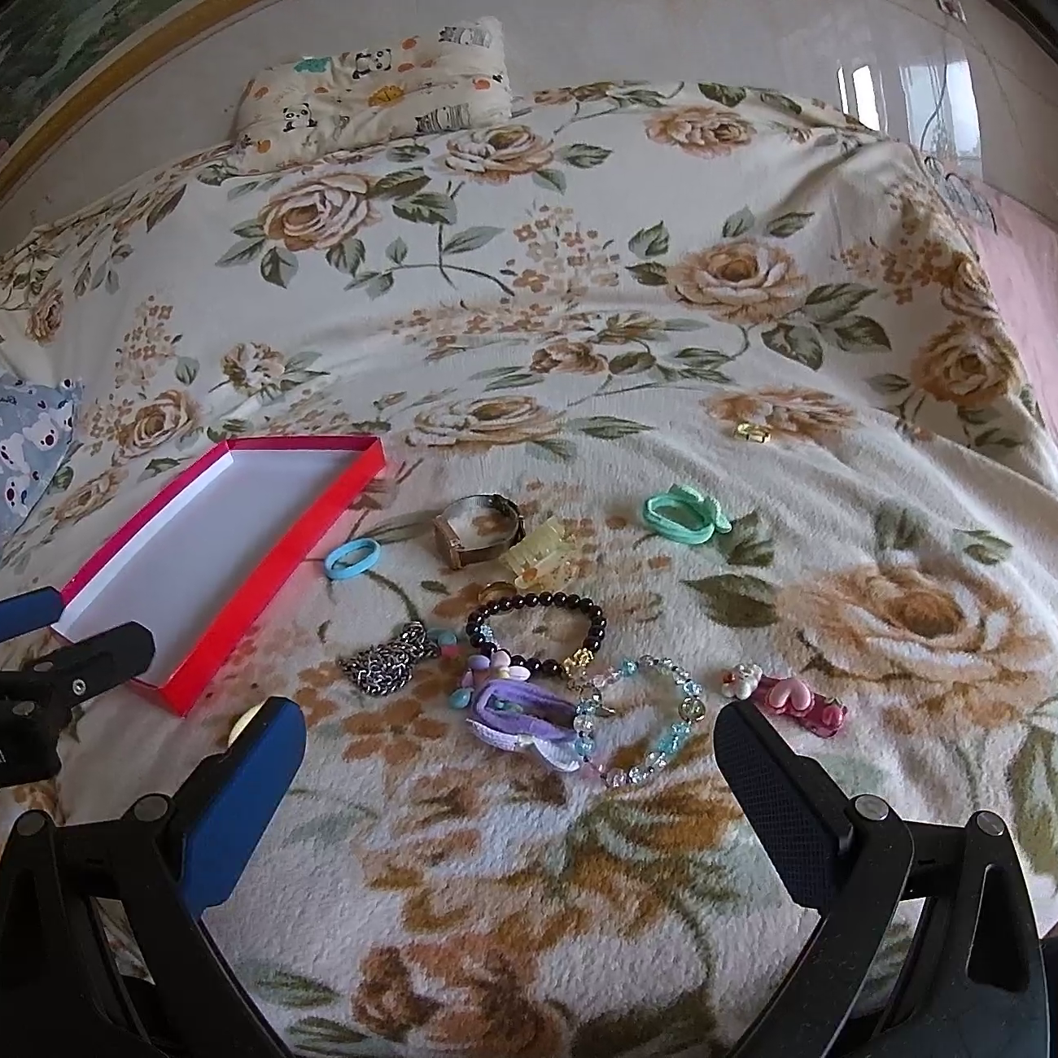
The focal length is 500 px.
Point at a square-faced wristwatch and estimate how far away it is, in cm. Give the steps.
Position in the image: (452, 548)
Edges: (436, 540), (521, 515)
Apparent size = √((521 - 436)² + (540 - 515)²) = 89 px
Actual size ≈ 6.0 cm
Distance = focal length · actual size / apparent size = 500 · 6.0 / 89 = 33.7 cm
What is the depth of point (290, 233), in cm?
55.2
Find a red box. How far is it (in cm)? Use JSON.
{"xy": [194, 567], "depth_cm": 35.9}
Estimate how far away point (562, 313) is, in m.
0.597
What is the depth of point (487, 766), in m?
0.194
